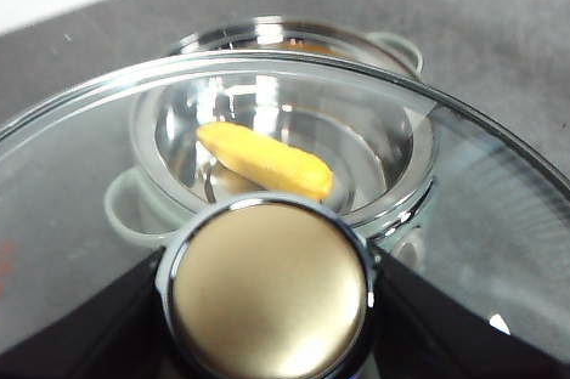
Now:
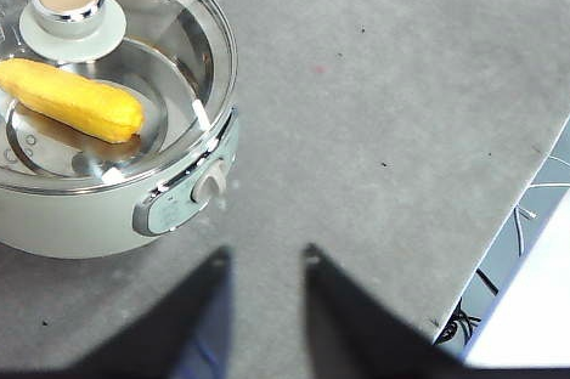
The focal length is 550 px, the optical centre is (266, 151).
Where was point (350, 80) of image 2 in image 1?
hidden
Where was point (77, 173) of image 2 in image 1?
hidden
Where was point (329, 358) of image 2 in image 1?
on the gripper
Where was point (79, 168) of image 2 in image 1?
hidden
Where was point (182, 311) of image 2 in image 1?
on the gripper
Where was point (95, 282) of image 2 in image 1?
hidden
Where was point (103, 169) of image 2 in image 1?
hidden
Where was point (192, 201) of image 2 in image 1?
hidden
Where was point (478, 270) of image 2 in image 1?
out of view
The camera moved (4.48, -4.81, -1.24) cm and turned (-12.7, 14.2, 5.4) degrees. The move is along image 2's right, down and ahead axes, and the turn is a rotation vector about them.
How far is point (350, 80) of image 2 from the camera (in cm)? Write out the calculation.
In image 1: hidden, so can't triangulate
Depth ≈ 62.0 cm
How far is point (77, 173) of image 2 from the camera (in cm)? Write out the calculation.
In image 1: hidden, so can't triangulate
Depth ≈ 47.5 cm
